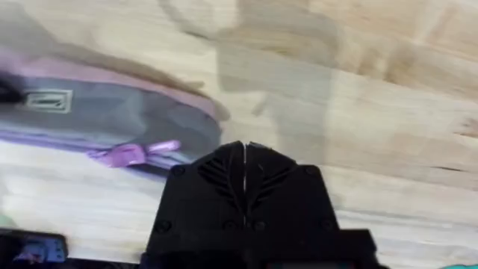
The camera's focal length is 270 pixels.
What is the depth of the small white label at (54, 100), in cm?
24.6
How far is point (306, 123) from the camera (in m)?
0.343
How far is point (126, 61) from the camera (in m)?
0.288
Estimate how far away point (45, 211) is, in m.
0.423
